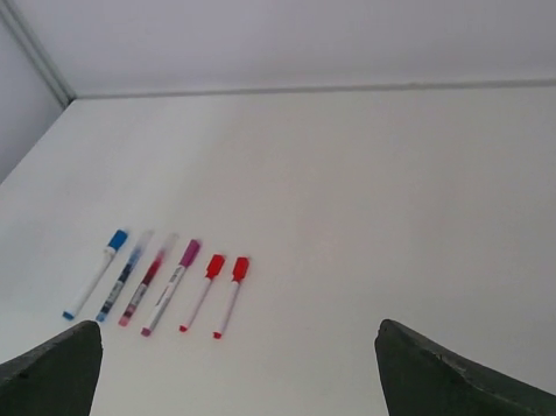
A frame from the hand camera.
How far are the gripper fingertips from the red pen cap located at <244, 262>?

15.7 in

